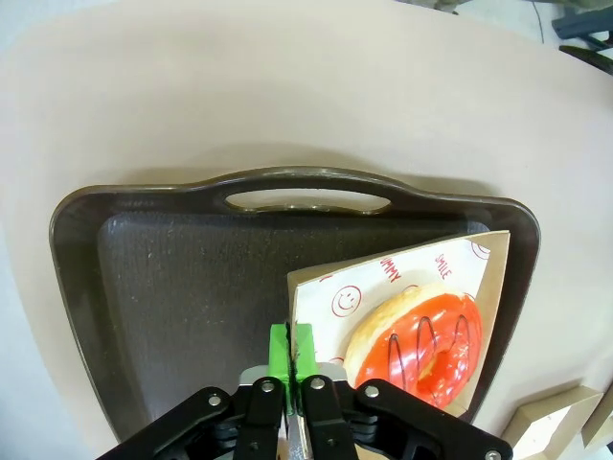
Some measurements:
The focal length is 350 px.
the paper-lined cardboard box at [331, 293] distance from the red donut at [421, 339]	5.4 centimetres.
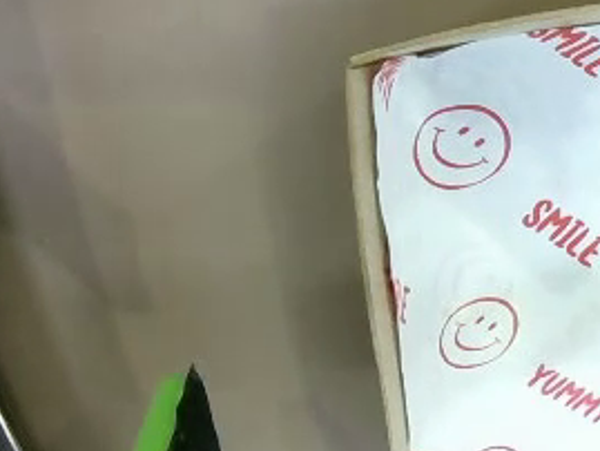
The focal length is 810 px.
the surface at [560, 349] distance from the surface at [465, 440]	3.3 centimetres.
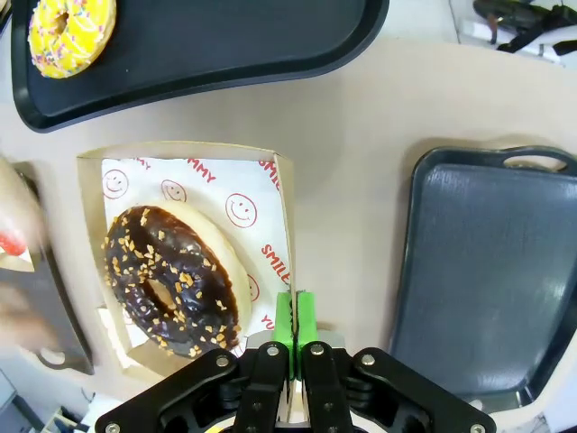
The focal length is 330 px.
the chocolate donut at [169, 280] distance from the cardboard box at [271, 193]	6.4 centimetres.
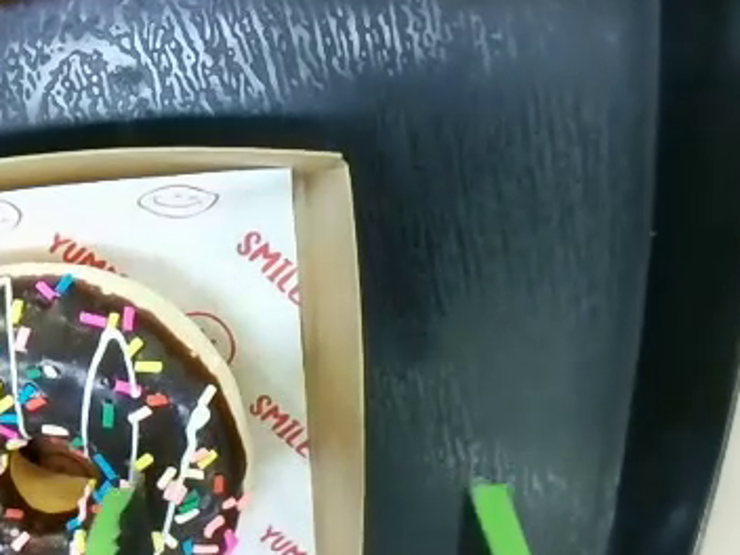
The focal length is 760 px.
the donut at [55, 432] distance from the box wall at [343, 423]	6.8 centimetres.
